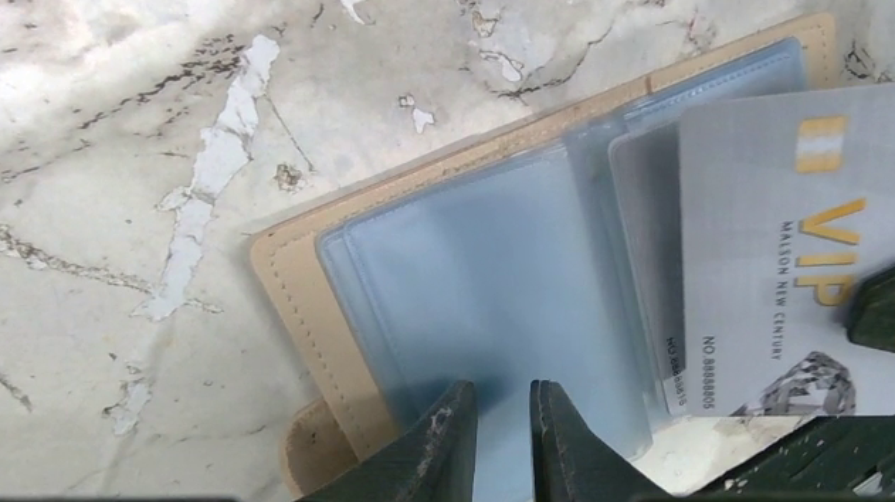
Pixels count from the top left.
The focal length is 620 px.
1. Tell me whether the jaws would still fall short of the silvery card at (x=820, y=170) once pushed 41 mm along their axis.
nope
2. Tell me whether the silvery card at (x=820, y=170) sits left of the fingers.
nope
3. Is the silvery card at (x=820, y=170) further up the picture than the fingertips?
yep
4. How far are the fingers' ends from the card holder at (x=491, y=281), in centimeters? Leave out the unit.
2.8
